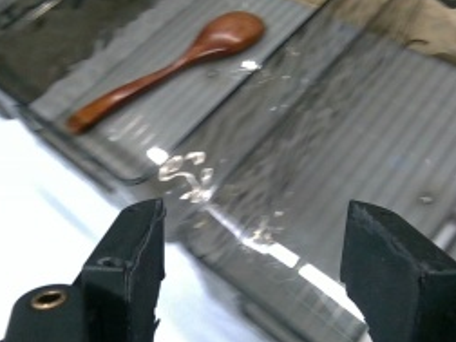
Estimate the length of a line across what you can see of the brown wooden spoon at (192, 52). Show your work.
True size ≈ 16.5 cm
Edge pixels: (75, 112), (259, 18)
Size in the image = √((259 − 75)² + (112 − 18)²) = 207 px
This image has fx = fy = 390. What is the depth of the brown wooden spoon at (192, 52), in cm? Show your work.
Depth = focal length × true size / size in the image = 390 × 16.5 / 207 = 31.1 cm
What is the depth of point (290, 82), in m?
0.214
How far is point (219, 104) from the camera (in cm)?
19.5
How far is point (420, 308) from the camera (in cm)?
7.0
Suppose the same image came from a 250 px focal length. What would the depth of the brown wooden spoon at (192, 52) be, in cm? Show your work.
Depth = focal length × true size / size in the image = 250 × 16.5 / 207 = 19.9 cm
